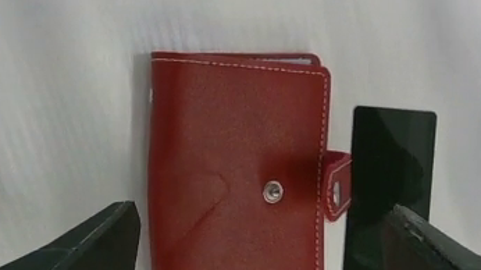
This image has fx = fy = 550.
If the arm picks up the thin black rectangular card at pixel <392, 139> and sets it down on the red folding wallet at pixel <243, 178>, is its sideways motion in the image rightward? No.
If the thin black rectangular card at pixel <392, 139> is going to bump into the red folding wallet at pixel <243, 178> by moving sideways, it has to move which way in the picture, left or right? Left.
